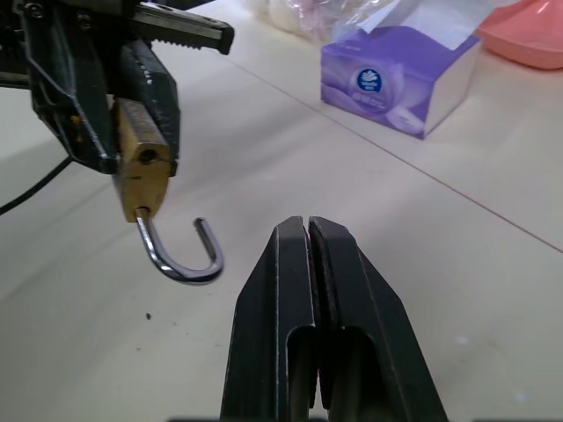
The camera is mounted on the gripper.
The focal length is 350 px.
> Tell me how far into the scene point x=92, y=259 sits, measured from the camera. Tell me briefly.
Estimated at 25.2 cm.
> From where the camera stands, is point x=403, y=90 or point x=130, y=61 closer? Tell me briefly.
Closer: point x=130, y=61
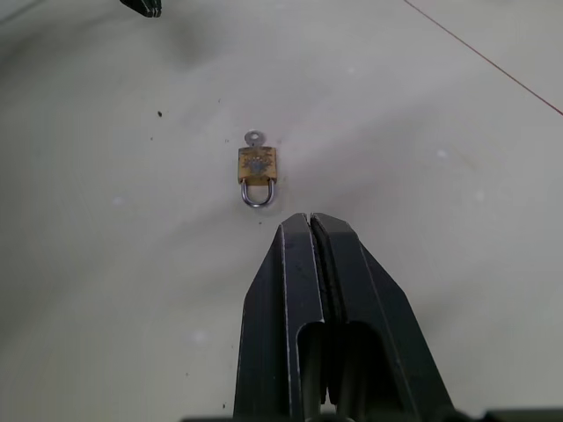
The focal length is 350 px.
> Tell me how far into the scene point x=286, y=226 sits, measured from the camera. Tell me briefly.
Estimated at 8.2 cm.
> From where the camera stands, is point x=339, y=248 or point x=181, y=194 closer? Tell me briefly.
Closer: point x=339, y=248
